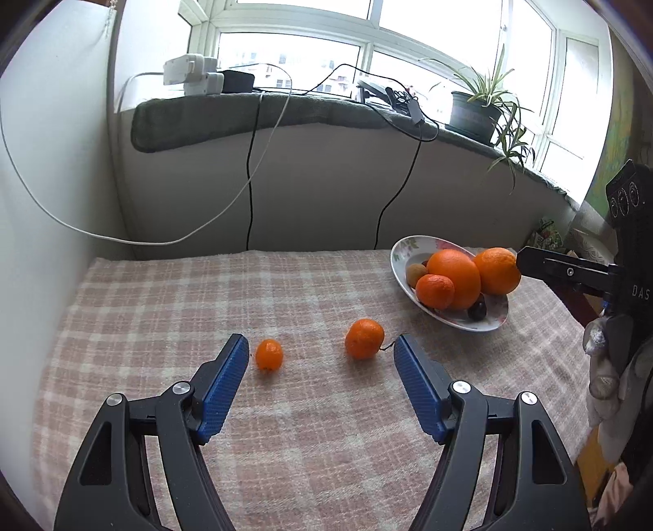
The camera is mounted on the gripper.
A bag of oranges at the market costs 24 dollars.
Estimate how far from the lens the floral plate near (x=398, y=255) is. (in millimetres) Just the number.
312
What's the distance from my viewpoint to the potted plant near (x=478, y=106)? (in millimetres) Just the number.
417
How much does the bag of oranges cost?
24 dollars
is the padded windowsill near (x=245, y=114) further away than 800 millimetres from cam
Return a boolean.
false
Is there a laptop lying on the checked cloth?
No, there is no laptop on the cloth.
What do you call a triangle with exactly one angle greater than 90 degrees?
An obtuse triangle
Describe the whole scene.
A table with a pale checked cloth stands by a bright window, with a plate of fruit on the right and two small orange fruits lying on the cloth. Black gripper jaws with blue pads reach in from the bottom, and another robotic gripper is partly visible at the right edge. Cables hang from the windowsill, which also holds a potted plant.
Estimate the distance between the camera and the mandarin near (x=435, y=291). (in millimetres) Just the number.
224
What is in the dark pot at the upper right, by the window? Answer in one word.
Plant
